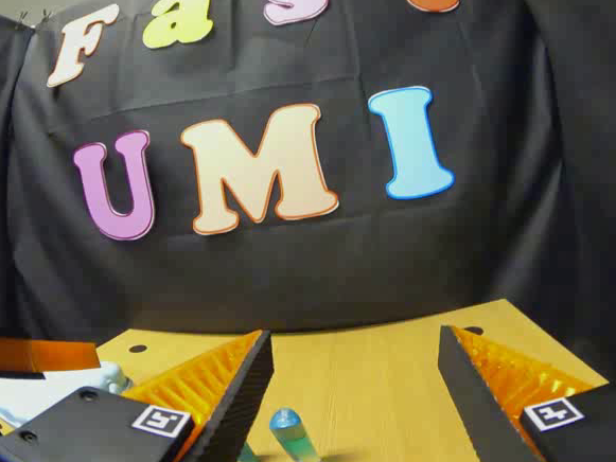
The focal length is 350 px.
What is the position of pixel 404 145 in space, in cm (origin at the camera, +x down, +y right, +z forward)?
(-18.3, 18.2, 61.3)

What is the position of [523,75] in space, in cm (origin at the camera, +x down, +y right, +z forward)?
(-38.1, 47.2, 57.3)

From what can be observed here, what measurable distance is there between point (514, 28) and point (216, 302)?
96.3cm

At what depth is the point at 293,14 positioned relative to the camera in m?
0.591

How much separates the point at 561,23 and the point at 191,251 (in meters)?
1.015

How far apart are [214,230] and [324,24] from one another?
0.530m

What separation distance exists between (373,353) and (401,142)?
0.439 m

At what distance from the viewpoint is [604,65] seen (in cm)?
43.0

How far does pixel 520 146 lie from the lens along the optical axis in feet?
1.997

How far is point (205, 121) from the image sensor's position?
643 millimetres

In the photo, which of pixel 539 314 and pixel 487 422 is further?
pixel 539 314

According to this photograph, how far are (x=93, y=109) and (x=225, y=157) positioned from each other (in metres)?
0.390

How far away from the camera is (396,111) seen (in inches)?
23.75

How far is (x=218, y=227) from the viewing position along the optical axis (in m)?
0.665

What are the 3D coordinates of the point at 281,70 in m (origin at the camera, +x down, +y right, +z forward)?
(-0.360, -0.062, 0.616)

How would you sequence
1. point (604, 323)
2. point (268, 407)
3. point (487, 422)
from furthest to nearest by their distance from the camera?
point (604, 323) → point (268, 407) → point (487, 422)

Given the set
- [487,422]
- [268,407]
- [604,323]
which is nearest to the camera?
[487,422]

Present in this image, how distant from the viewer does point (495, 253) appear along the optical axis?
65.1 cm

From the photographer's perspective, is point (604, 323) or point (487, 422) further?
point (604, 323)

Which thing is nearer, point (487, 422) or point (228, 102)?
point (487, 422)

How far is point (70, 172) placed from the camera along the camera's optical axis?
679 mm

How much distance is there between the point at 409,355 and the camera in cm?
50.0

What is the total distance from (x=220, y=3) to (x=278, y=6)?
144 millimetres
